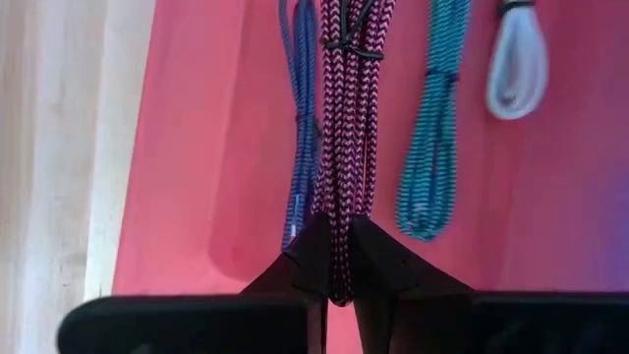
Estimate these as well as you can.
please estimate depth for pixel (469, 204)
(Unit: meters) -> 0.173 m
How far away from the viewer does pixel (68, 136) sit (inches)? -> 8.0 in
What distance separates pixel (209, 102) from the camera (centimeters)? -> 19.1 cm
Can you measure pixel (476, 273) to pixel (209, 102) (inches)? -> 7.1 in
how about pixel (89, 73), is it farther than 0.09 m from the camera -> yep
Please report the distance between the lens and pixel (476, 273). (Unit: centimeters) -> 17.3 cm
